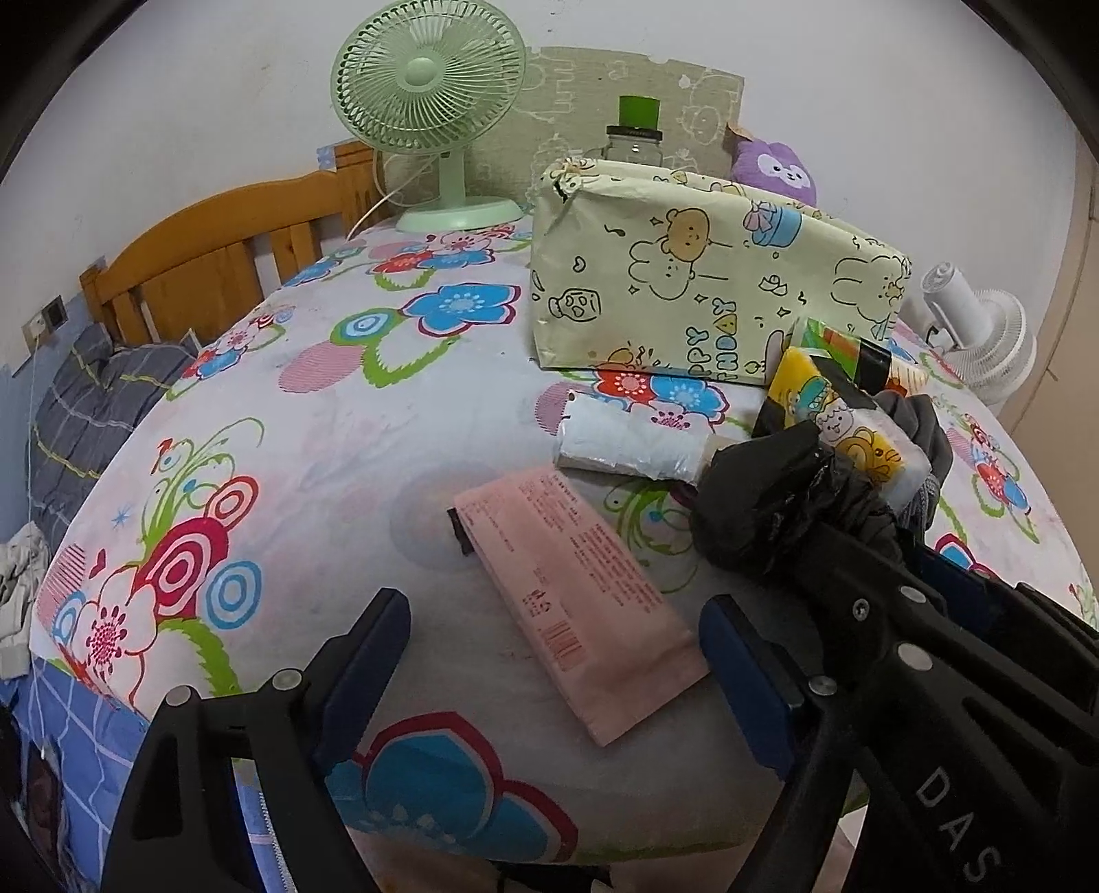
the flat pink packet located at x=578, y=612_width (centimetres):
3.9
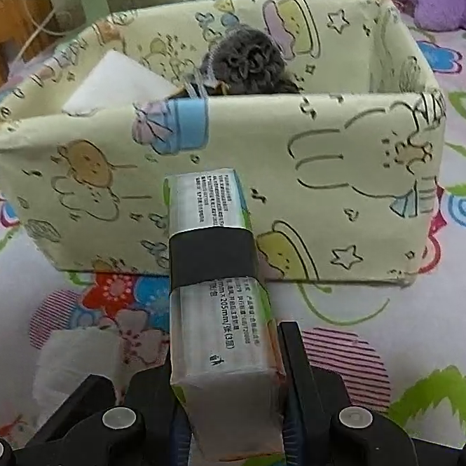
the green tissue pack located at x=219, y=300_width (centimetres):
2.2
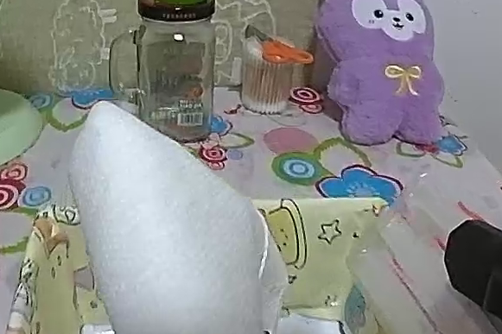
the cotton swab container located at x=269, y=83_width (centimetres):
7.0
